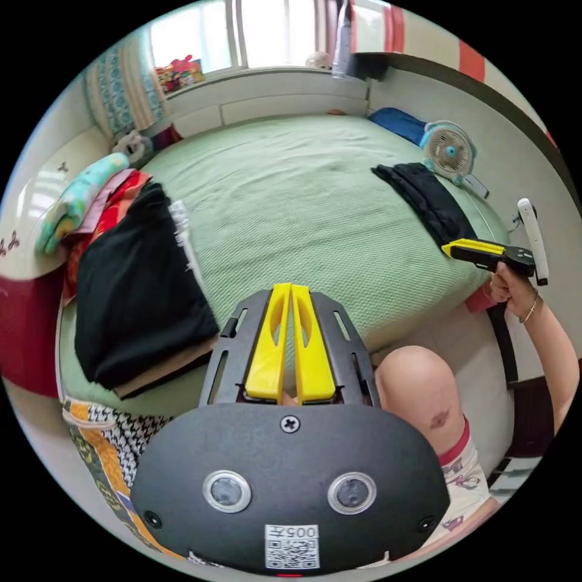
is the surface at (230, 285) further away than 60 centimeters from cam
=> No
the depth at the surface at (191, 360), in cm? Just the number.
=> 23.9
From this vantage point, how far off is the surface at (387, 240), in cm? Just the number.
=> 36.0
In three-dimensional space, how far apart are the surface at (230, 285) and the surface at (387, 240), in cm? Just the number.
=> 36.7
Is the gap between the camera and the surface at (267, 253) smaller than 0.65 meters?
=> Yes
